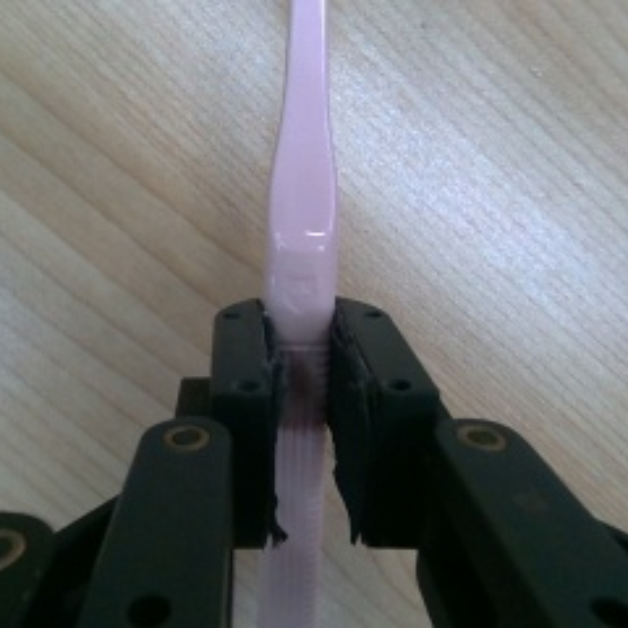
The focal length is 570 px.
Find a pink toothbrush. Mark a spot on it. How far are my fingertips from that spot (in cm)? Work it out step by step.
Where the fingertips would meet: pixel (292, 346), depth ≈ 11.2 cm
Pink toothbrush: pixel (299, 291), depth ≈ 9.1 cm
Forward = object depth - fingertip depth = 9.1 - 11.2 = -2.1 cm
Right of the fingertips ≈ -0.1 cm
Down from the fingertips ≈ -1.0 cm
Distance = sqrt(forward^2 + right^2 + down^2) = sqrt((-2.1)^2 + (-0.1)^2 + (-1.0)^2) = 2.3 cm
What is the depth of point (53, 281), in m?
0.135
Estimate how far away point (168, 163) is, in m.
0.129
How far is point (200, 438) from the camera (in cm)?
7.2
